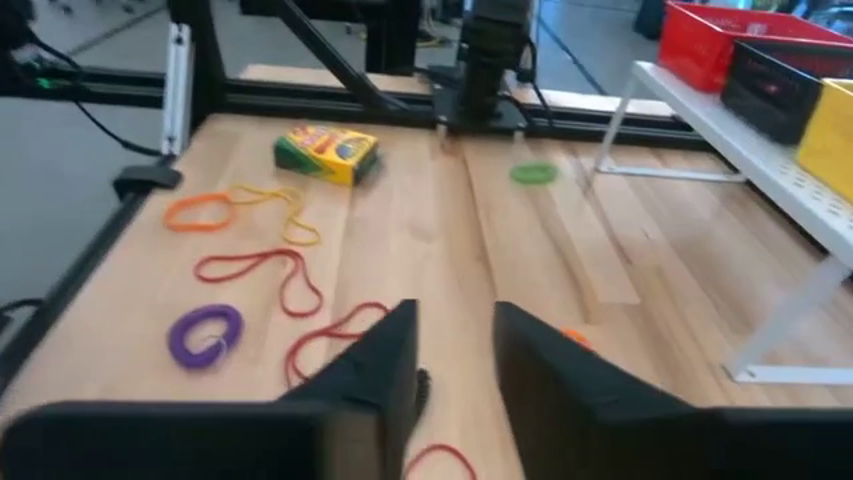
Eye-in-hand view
If I want the jaws centered on the yellow basket at (824, 159) vertically in the wrist view, how far up or down do I go? (Unit: centimeters)
=> up by 0.6 centimetres
how much further does the gripper need to advance to be level with the yellow-and-green crayon box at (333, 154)
(Unit: centimeters)
=> approx. 38.1 centimetres
Within 5 centimetres, is the end effector aimed at the yellow-and-green crayon box?
=> no
Along the direction of approach, how far does the black basket at (777, 71) lie ahead of the tips? (Unit: centimeters)
=> approx. 27.1 centimetres
Is the yellow basket at (824, 159) to the gripper's left or to its right?
=> right
Along the line the hand is pointing, how far ahead of the fingertips does the yellow basket at (824, 159) lie? (Unit: centimeters)
=> approx. 20.6 centimetres
